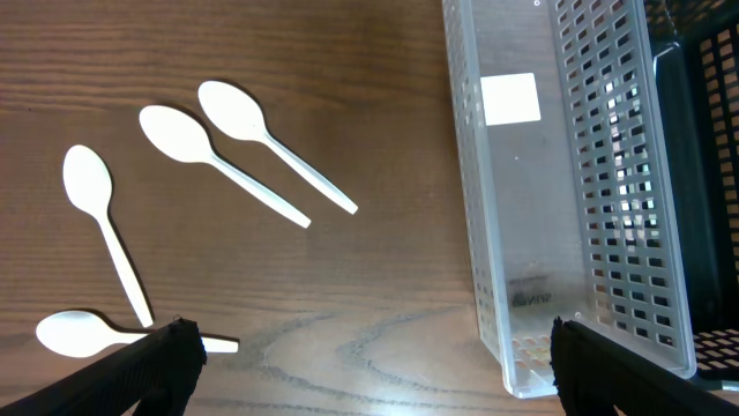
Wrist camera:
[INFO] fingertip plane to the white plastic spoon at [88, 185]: 22.5 centimeters
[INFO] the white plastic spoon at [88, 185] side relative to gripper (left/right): Left
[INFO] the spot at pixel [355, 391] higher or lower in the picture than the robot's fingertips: Lower
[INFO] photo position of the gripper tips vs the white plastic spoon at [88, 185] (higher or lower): Lower
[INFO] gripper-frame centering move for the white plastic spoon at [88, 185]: 24.4 centimeters left, 5.1 centimeters down
